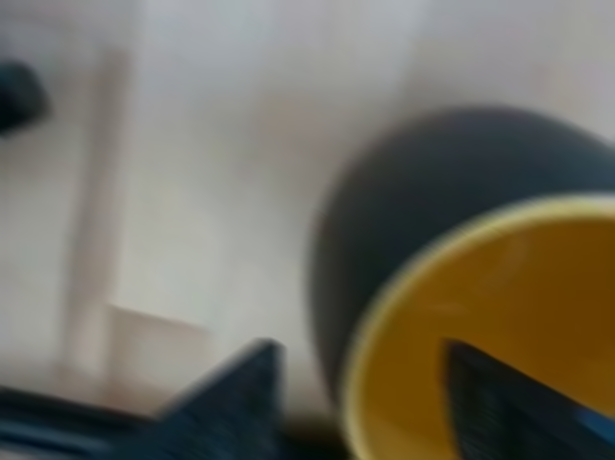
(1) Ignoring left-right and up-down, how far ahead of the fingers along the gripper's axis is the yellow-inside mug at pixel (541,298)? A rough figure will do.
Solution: 7 cm.
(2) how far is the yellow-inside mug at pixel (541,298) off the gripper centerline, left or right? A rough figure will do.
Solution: Right by 7 cm.
